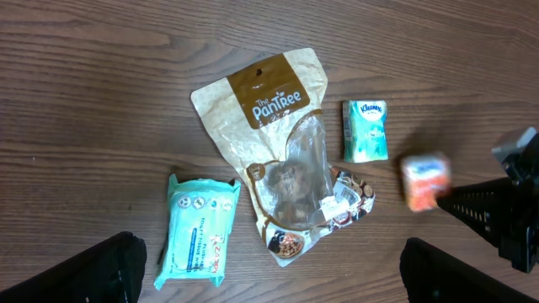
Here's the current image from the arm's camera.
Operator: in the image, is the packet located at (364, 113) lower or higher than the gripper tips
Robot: higher
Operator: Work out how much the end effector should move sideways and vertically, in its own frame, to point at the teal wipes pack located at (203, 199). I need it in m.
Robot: left 0.072; down 0.102
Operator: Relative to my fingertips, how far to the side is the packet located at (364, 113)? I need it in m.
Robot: right 0.111
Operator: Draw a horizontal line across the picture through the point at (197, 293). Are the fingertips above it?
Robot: yes
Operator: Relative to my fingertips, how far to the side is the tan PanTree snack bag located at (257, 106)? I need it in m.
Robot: left 0.014
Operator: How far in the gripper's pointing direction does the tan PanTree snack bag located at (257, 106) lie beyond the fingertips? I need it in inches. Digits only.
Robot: 8.1
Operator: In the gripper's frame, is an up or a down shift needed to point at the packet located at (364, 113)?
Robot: down
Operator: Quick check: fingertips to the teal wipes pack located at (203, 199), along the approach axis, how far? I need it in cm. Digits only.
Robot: 17.1
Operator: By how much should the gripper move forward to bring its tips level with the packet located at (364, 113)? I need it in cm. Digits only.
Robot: 24.0
